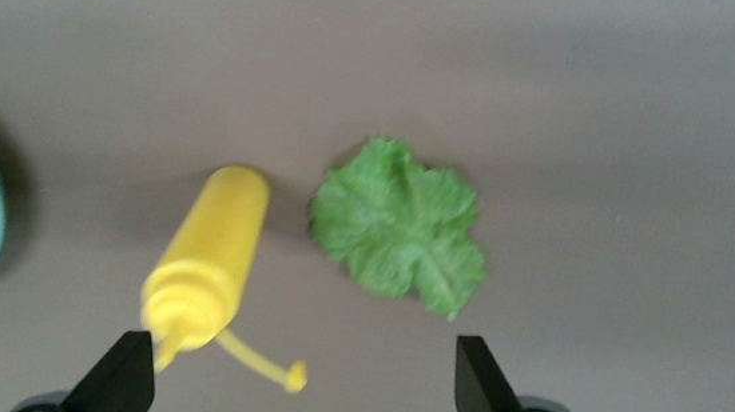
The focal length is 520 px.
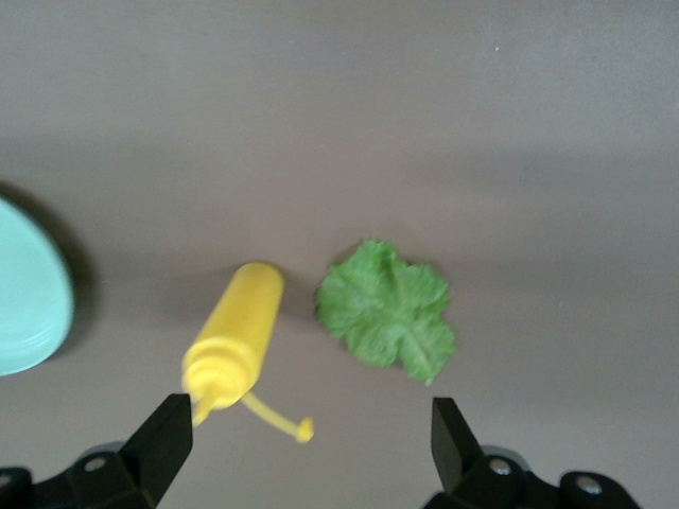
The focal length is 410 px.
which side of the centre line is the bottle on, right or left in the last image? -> left
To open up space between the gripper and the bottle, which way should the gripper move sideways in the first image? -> right
